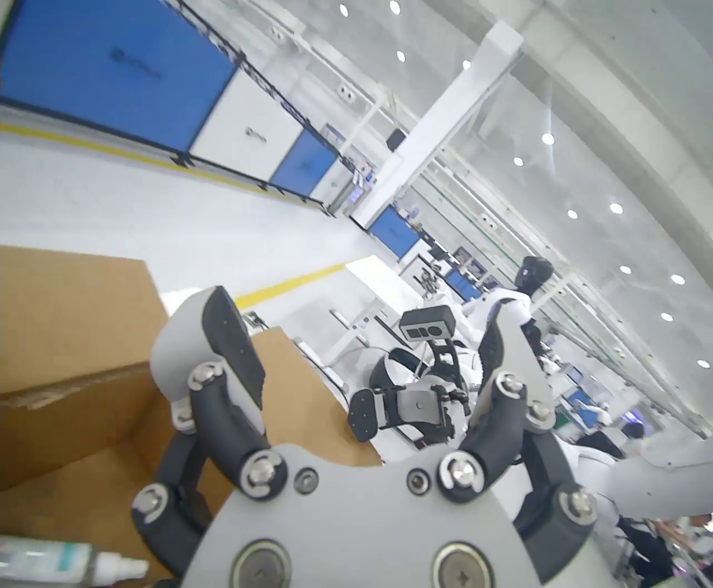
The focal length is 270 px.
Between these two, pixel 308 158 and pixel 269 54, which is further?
pixel 269 54

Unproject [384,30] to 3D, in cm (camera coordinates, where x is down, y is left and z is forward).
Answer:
(-735.3, -56.9, 699.5)

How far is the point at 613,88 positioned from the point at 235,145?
7901 millimetres

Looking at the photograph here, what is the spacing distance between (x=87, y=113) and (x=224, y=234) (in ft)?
4.03

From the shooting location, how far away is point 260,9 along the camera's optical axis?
19.540 feet

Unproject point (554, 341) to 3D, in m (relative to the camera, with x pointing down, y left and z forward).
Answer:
(1.442, -5.775, 7.890)

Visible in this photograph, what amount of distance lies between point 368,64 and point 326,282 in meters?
7.78

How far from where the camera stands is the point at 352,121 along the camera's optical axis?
754.5 cm

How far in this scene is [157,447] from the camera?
0.29 m

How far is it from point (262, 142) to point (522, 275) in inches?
130.08

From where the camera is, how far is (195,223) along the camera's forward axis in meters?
2.07

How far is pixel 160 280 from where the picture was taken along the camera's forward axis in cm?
140.2

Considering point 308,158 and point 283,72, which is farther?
point 283,72

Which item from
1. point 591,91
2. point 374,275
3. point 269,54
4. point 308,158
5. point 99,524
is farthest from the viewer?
point 269,54

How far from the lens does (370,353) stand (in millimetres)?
2415

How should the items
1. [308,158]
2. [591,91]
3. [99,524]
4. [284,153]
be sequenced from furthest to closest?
[591,91] → [308,158] → [284,153] → [99,524]

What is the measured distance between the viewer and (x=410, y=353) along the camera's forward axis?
2162mm

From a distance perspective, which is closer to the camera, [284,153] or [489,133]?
[284,153]

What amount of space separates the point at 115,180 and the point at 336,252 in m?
2.92

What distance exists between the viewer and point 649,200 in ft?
20.08

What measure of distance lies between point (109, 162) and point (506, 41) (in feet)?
25.95

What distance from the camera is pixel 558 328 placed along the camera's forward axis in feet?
25.66

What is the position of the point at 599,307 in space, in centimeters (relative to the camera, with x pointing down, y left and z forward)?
(39.4, -679.3, 738.3)
